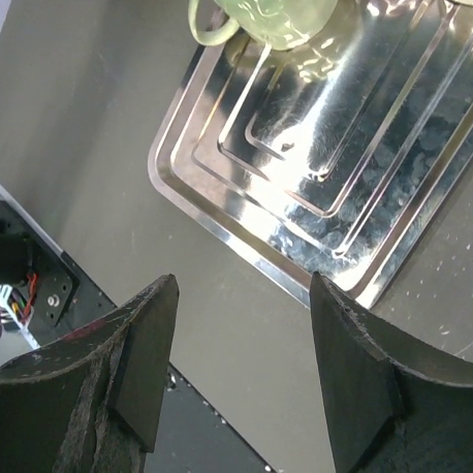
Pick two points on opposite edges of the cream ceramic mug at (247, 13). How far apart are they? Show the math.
Real size ≈ 11.7 cm
Endpoints: (188, 13), (330, 13)
Size in the image = 330 - 188 = 142 px
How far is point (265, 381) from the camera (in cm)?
34.1
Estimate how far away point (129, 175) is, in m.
0.432
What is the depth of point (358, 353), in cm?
8.5
